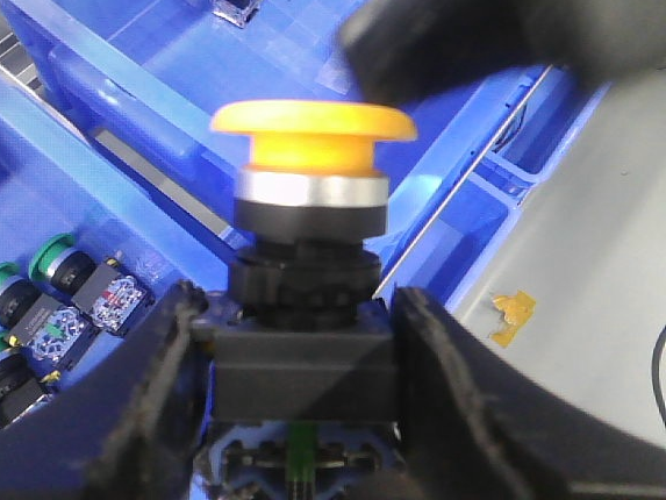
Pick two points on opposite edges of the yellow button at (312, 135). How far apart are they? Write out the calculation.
Physical span ≈ 1.3 cm
Opposite edges: (311, 172), (314, 101)
Apparent span = √((314 - 311)² + (172 - 101)²) = 71 px
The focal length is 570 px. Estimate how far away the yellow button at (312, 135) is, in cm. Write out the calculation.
Distance = focal length × physical span / apparent span = 570 × 1.3 / 71 = 10.4 cm
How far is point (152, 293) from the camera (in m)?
0.385
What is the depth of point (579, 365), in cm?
118.0
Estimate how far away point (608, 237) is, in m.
1.299
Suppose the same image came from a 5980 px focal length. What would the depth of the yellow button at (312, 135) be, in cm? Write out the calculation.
Distance = focal length × physical span / apparent span = 5980 × 1.3 / 71 = 109.5 cm
